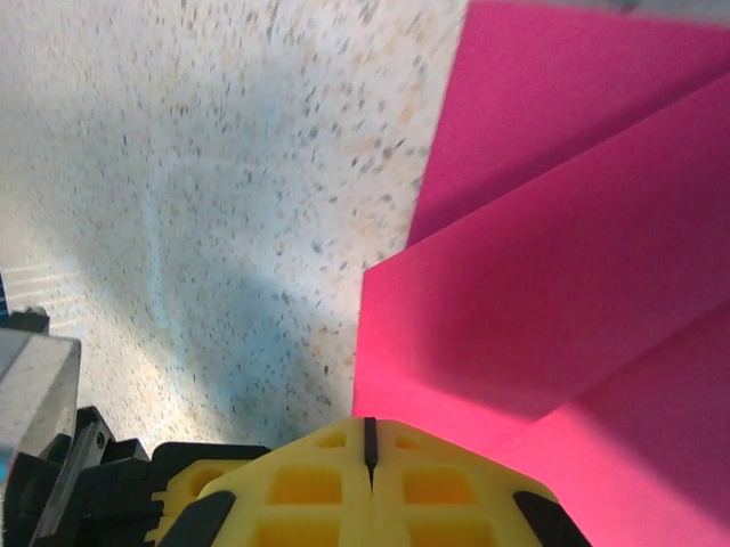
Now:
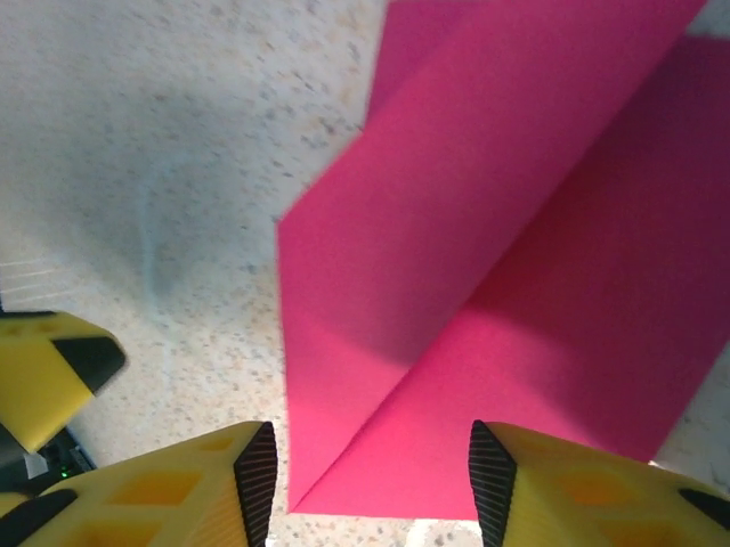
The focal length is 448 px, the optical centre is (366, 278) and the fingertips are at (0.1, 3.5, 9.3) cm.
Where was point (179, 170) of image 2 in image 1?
[203, 187]
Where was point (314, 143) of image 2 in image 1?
[365, 167]
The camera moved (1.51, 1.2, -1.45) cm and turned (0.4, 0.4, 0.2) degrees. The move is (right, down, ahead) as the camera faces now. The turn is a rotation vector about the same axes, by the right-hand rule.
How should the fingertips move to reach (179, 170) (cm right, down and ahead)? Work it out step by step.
Same point in image 1: (203, 187)
Lens distortion: small
Without the rotation = (203, 187) rotated by (-0.4, -0.4, -0.2) degrees = (199, 191)
Parallax in y = 191 - 170 = 21 px
Pixels from centre = 191 - 278 = -87 px
Depth = (focal length * move down - pixels from centre * move ahead) / parallax = (448 * 1.2 - (-87) * (-1.45)) / 21 = (537.6 - 126.15) / 21 = 411.45 / 21 = 19.6 cm
Right of the camera = (x - centre x) * depth / focal length = (179 - 366) * 19.6 / 448 = -8.2 cm
Down from the camera = (y - centre y) * depth / focal length = (170 - 278) * 19.6 / 448 = -4.7 cm
Offset = (right, down, depth) - fingertips = (-8.2, -4.7, 19.6) - (0.1, 3.5, 9.3) = (-8.3, -8.2, 10.3) cm
Between the fingers? no
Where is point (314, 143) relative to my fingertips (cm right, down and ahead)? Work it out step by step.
Same point in image 1: (365, 167)
Lens distortion: small
Without the rotation = (365, 167) rotated by (-0.4, -0.4, -0.2) degrees = (361, 170)
Parallax in x = 361 - 314 = 47 px
Pixels from centre = 361 - 366 = -5 px
Depth = (focal length * move right - pixels from centre * move ahead) / parallax = (448 * 1.51 - (-5) * (-1.45)) / 47 = (676.48 - 7.25) / 47 = 669.23 / 47 = 14.2 cm
Right of the camera = (x - centre x) * depth / focal length = (314 - 366) * 14.2 / 448 = -1.6 cm
Down from the camera = (y - centre y) * depth / focal length = (143 - 278) * 14.2 / 448 = -4.3 cm
Offset = (right, down, depth) - fingertips = (-1.6, -4.3, 14.2) - (0.1, 3.5, 9.3) = (-1.7, -7.8, 4.9) cm
Between the fingers? no
